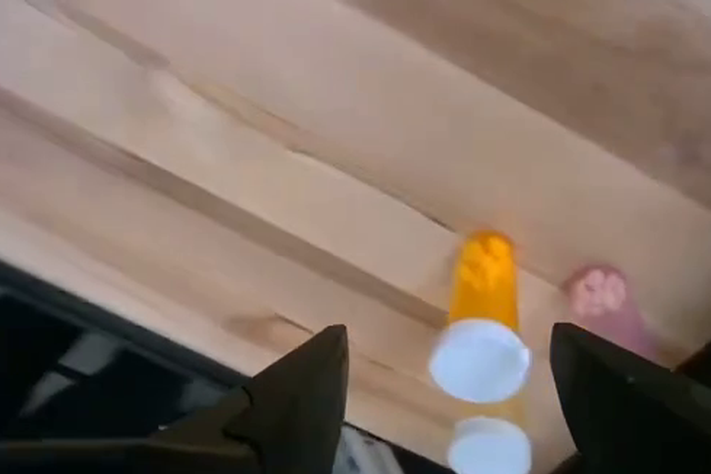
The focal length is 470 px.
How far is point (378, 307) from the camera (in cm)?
20.3
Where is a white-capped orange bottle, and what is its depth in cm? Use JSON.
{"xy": [481, 358], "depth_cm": 13.3}
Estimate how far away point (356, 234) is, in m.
0.18
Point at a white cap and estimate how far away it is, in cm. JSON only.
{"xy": [492, 445], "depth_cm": 14.4}
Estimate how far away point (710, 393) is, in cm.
7.1
